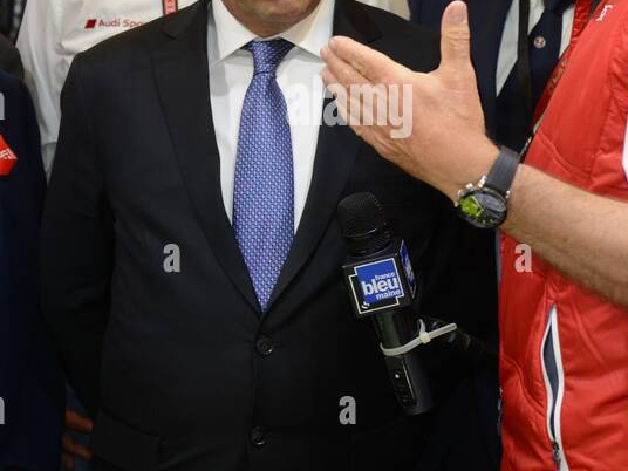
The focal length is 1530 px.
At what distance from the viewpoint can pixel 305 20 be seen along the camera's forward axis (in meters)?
2.28

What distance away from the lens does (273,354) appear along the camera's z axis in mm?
2139

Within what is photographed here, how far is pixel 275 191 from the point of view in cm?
219

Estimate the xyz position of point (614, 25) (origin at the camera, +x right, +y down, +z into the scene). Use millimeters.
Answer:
(342, -239, 1724)

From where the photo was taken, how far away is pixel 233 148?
224 cm

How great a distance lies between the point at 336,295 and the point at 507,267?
11.7 inches

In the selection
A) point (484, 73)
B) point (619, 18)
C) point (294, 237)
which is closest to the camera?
point (619, 18)

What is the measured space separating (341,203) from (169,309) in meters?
0.33

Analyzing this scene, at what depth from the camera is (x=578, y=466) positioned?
1.77 metres

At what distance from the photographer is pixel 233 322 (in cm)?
215

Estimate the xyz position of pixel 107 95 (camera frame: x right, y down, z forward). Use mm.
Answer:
(-308, -209, 2278)

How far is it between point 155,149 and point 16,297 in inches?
16.6

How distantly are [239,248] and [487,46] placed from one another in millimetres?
789

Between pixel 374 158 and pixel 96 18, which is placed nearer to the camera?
pixel 374 158

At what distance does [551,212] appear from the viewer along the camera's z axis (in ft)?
5.51

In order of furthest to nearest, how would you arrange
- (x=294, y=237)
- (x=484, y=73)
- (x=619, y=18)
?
(x=484, y=73)
(x=294, y=237)
(x=619, y=18)

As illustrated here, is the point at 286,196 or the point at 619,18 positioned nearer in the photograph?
the point at 619,18

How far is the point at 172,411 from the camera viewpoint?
2.18m

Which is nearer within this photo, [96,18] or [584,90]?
[584,90]

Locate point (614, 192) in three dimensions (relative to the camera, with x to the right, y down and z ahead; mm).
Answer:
(338, -48, 1713)

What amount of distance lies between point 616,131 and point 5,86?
4.19ft

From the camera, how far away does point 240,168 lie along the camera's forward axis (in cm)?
220

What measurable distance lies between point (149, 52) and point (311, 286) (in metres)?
0.45
